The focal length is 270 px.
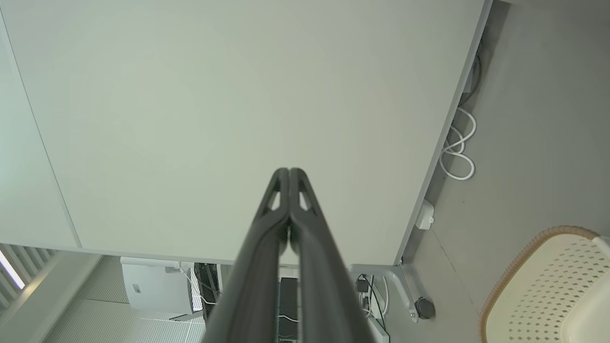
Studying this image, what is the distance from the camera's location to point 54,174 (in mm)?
762

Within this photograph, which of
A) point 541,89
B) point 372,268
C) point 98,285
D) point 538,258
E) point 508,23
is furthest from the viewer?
point 98,285

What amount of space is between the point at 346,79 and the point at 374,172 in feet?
0.964

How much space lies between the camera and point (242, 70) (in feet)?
2.095

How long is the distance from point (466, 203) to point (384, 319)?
804 millimetres

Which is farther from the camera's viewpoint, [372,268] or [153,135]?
[372,268]

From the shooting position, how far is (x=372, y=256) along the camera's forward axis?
99.3 cm

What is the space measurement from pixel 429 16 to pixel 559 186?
445 millimetres

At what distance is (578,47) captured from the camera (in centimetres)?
46.2

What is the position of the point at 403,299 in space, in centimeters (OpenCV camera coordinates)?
(33.7, 43.8, 92.6)

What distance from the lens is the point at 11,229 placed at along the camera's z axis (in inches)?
34.13

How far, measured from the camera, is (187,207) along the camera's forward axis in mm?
838

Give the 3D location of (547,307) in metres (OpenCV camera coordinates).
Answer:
(0.412, 0.231, 0.449)

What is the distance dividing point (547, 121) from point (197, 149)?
2.700 ft

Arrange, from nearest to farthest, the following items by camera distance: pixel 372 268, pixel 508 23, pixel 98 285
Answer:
pixel 508 23, pixel 372 268, pixel 98 285

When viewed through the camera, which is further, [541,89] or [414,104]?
[414,104]

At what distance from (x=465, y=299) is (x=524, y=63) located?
0.611 metres

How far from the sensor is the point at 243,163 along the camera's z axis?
2.530 ft

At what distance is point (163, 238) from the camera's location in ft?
2.961

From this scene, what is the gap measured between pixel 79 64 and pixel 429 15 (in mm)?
859

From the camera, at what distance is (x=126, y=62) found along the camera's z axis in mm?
609

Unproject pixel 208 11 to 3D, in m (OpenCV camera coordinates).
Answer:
(-0.219, -0.365, 0.568)

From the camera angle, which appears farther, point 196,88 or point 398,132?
point 398,132
